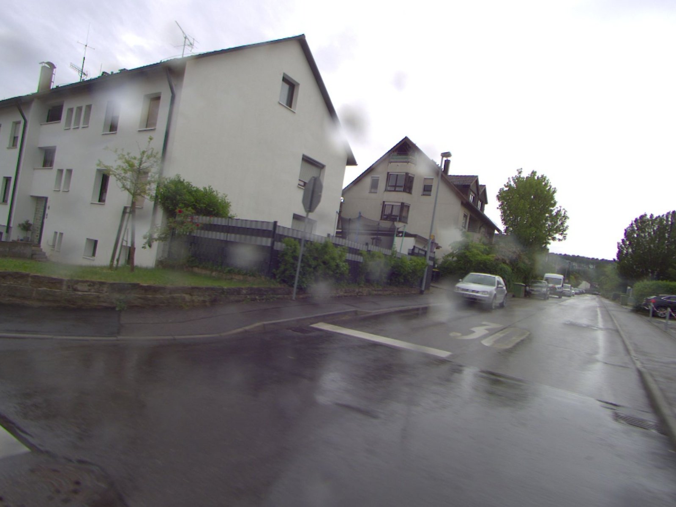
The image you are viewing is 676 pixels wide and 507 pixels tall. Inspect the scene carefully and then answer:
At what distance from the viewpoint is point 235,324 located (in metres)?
7.53

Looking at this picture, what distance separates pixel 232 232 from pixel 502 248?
31.7 meters

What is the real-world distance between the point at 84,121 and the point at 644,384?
813 inches

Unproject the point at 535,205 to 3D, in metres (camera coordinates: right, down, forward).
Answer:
(18.75, -4.39, 39.51)

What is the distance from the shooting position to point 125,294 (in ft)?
24.6

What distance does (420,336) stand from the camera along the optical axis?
8989 millimetres

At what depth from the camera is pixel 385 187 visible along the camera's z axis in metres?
41.2

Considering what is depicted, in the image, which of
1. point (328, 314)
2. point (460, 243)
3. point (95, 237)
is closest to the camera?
point (328, 314)

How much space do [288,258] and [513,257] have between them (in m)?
30.5

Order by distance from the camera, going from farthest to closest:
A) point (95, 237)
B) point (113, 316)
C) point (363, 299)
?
point (95, 237) → point (363, 299) → point (113, 316)

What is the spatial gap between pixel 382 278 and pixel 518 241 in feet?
93.4

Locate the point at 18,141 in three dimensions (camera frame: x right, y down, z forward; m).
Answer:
(-15.34, -5.16, 20.25)

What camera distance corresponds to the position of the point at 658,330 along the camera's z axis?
55.4ft

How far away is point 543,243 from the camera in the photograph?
4132 cm

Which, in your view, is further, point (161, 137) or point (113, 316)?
point (161, 137)

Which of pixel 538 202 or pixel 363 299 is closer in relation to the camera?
pixel 363 299

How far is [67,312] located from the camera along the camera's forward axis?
6968 mm

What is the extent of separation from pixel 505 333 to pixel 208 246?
861 cm

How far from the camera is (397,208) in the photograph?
129 feet

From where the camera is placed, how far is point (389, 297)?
15164 mm

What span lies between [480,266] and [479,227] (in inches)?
435

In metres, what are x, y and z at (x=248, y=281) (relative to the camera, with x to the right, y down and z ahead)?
(-2.32, 0.70, 10.81)

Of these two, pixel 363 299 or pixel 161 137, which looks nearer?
pixel 363 299
